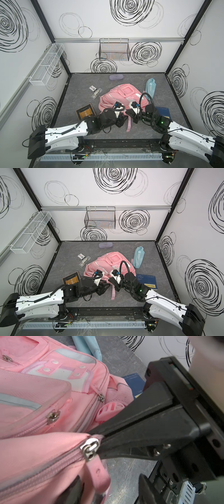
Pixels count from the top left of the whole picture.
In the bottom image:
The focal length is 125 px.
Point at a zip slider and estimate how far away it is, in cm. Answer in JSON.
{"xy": [90, 448], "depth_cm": 8.7}
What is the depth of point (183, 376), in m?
0.105
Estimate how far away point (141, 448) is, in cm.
11.9
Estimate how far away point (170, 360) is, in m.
0.115
